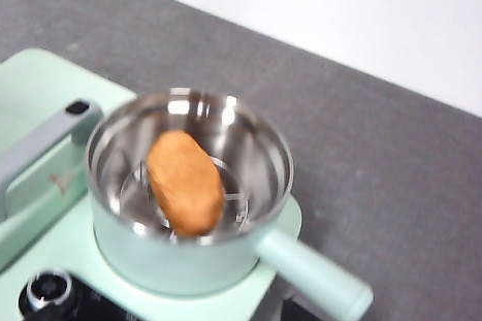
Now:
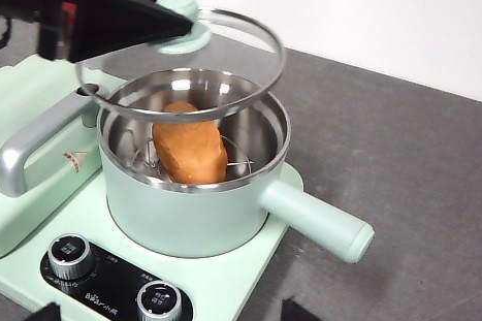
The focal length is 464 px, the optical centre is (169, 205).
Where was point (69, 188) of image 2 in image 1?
[54, 211]
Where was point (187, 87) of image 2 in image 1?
[185, 111]
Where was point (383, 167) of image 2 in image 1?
[385, 192]
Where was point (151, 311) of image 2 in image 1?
out of view
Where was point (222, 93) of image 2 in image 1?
[224, 121]
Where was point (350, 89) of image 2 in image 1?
[358, 99]
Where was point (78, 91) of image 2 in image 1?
[69, 109]
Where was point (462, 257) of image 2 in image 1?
[459, 299]
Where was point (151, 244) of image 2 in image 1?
[137, 282]
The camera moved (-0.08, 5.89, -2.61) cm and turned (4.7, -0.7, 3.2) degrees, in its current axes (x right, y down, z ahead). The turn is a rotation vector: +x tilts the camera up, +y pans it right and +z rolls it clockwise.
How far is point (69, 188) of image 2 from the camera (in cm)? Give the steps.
Match in image 1: (54, 211)
Lens distortion: small
Corrected for the turn = (54, 211) rotated by (-4.7, 0.7, -3.2) degrees = (61, 255)
Shift in y = 255 - 188 = 67 px
Pixels from centre = 255 - 205 = 50 px
Depth = (focal length × move down - pixels from centre × move ahead) / shift = (464 × 5.89 - 50 × (-2.61)) / 67 = (2732.96 - (-130.5)) / 67 = 2863.46 / 67 = 42.7 cm
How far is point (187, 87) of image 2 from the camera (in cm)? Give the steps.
Match in image 1: (185, 111)
Lens distortion: small
Corrected for the turn = (185, 111) rotated by (-4.7, 0.7, -3.2) degrees = (186, 149)
Shift in y = 149 - 87 = 62 px
Pixels from centre = 149 - 205 = -56 px
Depth = (focal length × move down - pixels from centre × move ahead) / shift = (464 × 5.89 - (-56) × (-2.61)) / 62 = (2732.96 - 146.16) / 62 = 2586.8 / 62 = 41.7 cm
